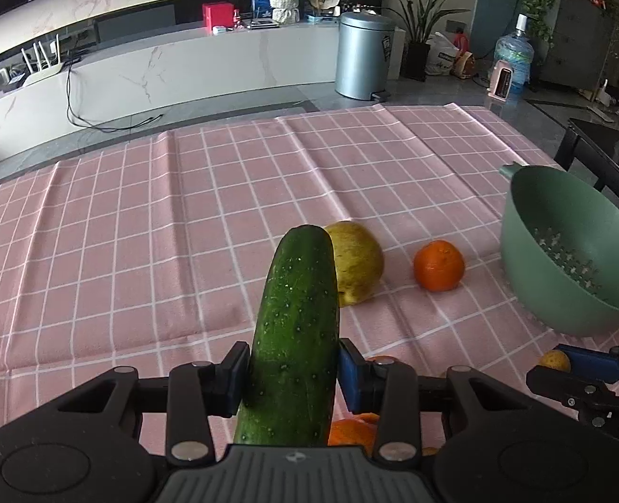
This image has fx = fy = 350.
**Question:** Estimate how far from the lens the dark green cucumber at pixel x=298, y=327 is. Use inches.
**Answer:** Around 5.2 in.

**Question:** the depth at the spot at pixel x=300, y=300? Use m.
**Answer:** Around 0.142 m.

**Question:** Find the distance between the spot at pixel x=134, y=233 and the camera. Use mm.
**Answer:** Around 334 mm.

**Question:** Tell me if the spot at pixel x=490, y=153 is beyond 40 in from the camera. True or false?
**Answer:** False.

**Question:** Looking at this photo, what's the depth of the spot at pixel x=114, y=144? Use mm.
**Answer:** Around 1232 mm.

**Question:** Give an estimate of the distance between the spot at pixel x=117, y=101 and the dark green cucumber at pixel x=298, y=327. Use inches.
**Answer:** Around 64.2 in.

